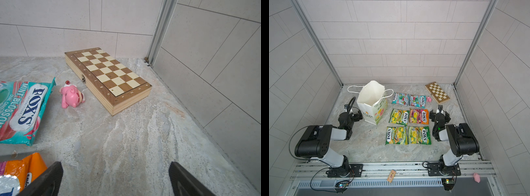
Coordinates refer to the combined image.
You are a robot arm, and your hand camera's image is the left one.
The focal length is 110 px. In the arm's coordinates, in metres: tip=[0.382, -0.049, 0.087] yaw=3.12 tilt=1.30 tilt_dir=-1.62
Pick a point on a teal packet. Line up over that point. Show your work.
Teal packet: pixel (6, 110)
Spot straight below the gripper: (107, 191)
Gap right in the image: about -0.176 m
Gap up in the image: about 0.098 m
Image right, in the arm's axes = (cos(yaw), sin(yaw)) = (cos(3.12), sin(3.12)) = (-1.000, 0.022)
Image up, in the arm's axes = (-sin(yaw), cos(yaw)) = (-0.022, -1.000)
Move = gap right * image right + gap up * image up = -0.176 * (-1.000, 0.022) + 0.098 * (-0.022, -1.000) = (0.174, -0.102) m
Target = tip + move = (0.382, -0.049) + (0.174, -0.102) = (0.556, -0.151) m
Distance to move = sqrt(0.174^2 + (-0.102)^2) = 0.202 m
Lined up before the move (within 0.02 m)? 0.202 >= 0.02, so no
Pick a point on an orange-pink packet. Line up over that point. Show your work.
Orange-pink packet: pixel (14, 171)
Spot straight below the gripper: (107, 191)
Gap right in the image: about -0.115 m
Gap up in the image: about 0.015 m
Image right, in the arm's axes = (cos(yaw), sin(yaw)) = (cos(3.12), sin(3.12)) = (-1.000, 0.022)
Image up, in the arm's axes = (-sin(yaw), cos(yaw)) = (-0.022, -1.000)
Move = gap right * image right + gap up * image up = -0.115 * (-1.000, 0.022) + 0.015 * (-0.022, -1.000) = (0.115, -0.018) m
Target = tip + move = (0.382, -0.049) + (0.115, -0.018) = (0.497, -0.067) m
Distance to move = sqrt(0.115^2 + (-0.018)^2) = 0.116 m
Lined up before the move (within 0.02 m)? 0.116 >= 0.02, so no
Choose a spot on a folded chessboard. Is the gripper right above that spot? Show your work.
Folded chessboard: pixel (107, 76)
Spot straight below the gripper: (107, 191)
Gap right in the image: about -0.011 m
Gap up in the image: about 0.216 m
Image right, in the arm's axes = (cos(yaw), sin(yaw)) = (cos(3.12), sin(3.12)) = (-1.000, 0.022)
Image up, in the arm's axes = (-sin(yaw), cos(yaw)) = (-0.022, -1.000)
Move = gap right * image right + gap up * image up = -0.011 * (-1.000, 0.022) + 0.216 * (-0.022, -1.000) = (0.006, -0.216) m
Target = tip + move = (0.382, -0.049) + (0.006, -0.216) = (0.388, -0.265) m
Distance to move = sqrt(0.006^2 + (-0.216)^2) = 0.216 m
Lined up (within 0.02 m)? 0.216 >= 0.02, so no
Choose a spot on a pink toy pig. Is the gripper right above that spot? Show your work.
Pink toy pig: pixel (72, 96)
Spot straight below the gripper: (107, 191)
Gap right in the image: about -0.076 m
Gap up in the image: about 0.134 m
Image right, in the arm's axes = (cos(yaw), sin(yaw)) = (cos(3.12), sin(3.12)) = (-1.000, 0.022)
Image up, in the arm's axes = (-sin(yaw), cos(yaw)) = (-0.022, -1.000)
Move = gap right * image right + gap up * image up = -0.076 * (-1.000, 0.022) + 0.134 * (-0.022, -1.000) = (0.073, -0.136) m
Target = tip + move = (0.382, -0.049) + (0.073, -0.136) = (0.455, -0.185) m
Distance to move = sqrt(0.073^2 + (-0.136)^2) = 0.154 m
Lined up (within 0.02 m)? 0.154 >= 0.02, so no
